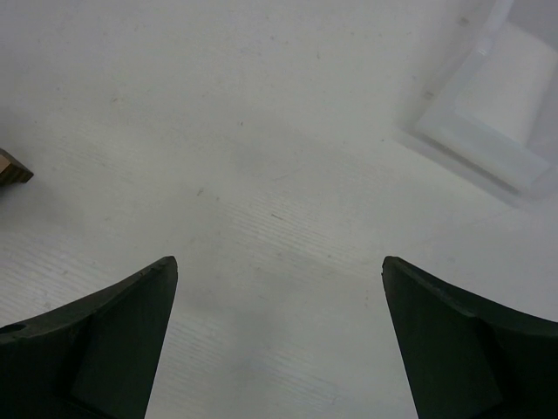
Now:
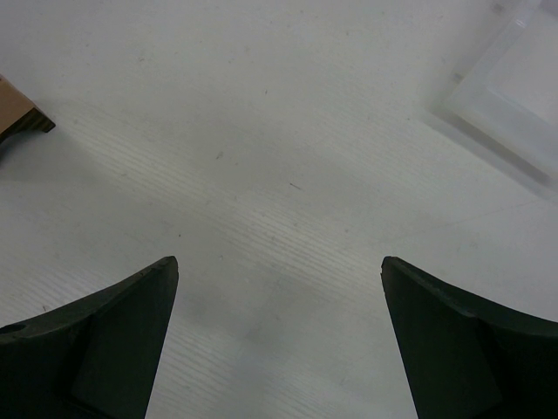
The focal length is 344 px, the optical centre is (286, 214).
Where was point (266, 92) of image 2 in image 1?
[242, 123]
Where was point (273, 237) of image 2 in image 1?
[258, 269]
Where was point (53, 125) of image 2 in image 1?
[31, 174]
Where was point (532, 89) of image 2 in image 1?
[500, 101]
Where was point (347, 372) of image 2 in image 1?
[337, 392]
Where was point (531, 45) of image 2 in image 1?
[497, 57]
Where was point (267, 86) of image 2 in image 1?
[242, 118]
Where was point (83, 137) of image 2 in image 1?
[62, 184]
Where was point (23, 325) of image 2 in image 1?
on the gripper
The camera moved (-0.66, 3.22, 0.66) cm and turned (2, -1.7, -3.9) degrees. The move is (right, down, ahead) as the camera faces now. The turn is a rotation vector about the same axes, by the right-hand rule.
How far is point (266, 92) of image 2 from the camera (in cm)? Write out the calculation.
Match in image 1: (242, 123)
Lens distortion: small
With the camera's turn undone = (242, 123) rotated by (-2, 1.7, 3.9) degrees = (258, 134)
Parallax in y = 134 - 92 = 42 px
Pixels from centre = 134 - 214 = -80 px
Depth = (focal length * move down - pixels from centre * move ahead) / parallax = (344 * 3.22 - (-80) * 0.66) / 42 = (1107.68 - (-52.8)) / 42 = 1160.48 / 42 = 27.6 cm
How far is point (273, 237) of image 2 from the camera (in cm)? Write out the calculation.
Match in image 1: (258, 269)
Lens distortion: small
With the camera's turn undone = (258, 269) rotated by (-2, 1.7, 3.9) degrees = (264, 280)
Parallax in y = 280 - 237 = 43 px
Pixels from centre = 280 - 214 = 66 px
Depth = (focal length * move down - pixels from centre * move ahead) / parallax = (344 * 3.22 - 66 * 0.66) / 43 = (1107.68 - 43.56) / 43 = 1064.12 / 43 = 24.7 cm
